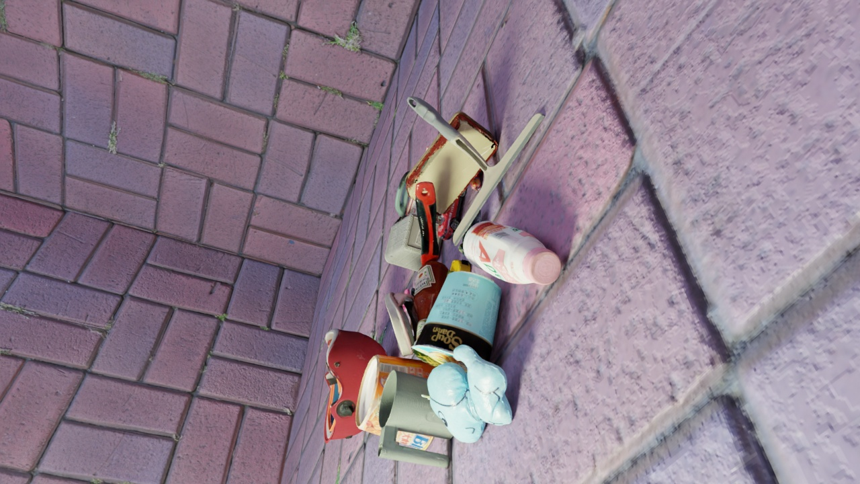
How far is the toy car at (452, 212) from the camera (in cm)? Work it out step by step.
Edge pixels: (465, 189), (441, 240)
True size ≈ 10.9 cm
Size in the image = sqrt((465 - 441)^2 + (240 - 189)^2) = 56 px
Focal length ≈ 620 px
Distance = focal length * true size / size in the image = 620 * 10.9 / 56 = 120.7 cm
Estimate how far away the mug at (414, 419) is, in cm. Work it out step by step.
Edge pixels: (412, 375), (412, 463)
True size ≈ 12.7 cm
Size in the image = 463 - 375 = 88 px
Distance = focal length * true size / size in the image = 620 * 12.7 / 88 = 89.5 cm
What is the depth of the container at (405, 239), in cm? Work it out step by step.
Edge pixels: (412, 214), (411, 270)
True size ≈ 11.7 cm
Size in the image = sqrt((412 - 411)^2 + (270 - 214)^2) = 56 px
Distance = focal length * true size / size in the image = 620 * 11.7 / 56 = 129.5 cm
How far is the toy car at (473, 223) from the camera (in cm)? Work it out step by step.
Edge pixels: (479, 211), (459, 251)
True size ≈ 7.3 cm
Size in the image = sqrt((479 - 459)^2 + (251 - 211)^2) = 45 px
Distance = focal length * true size / size in the image = 620 * 7.3 / 45 = 100.6 cm
